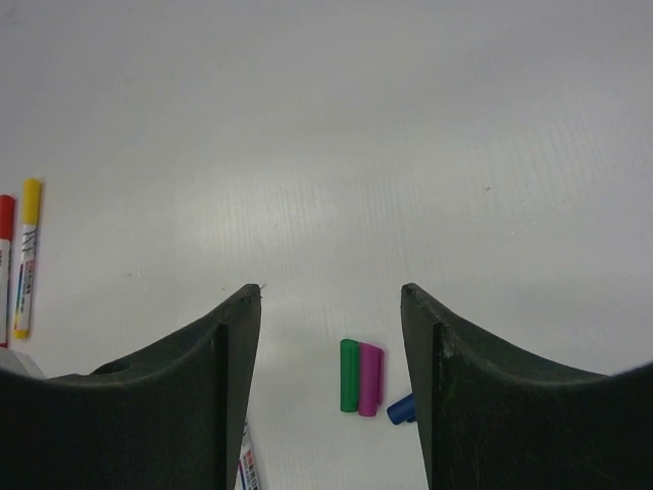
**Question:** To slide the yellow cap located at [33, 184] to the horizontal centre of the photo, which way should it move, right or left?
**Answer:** right

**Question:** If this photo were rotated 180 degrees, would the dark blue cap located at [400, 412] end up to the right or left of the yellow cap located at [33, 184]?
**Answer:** left

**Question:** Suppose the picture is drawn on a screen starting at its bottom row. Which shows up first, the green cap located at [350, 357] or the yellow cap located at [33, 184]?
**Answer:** the green cap

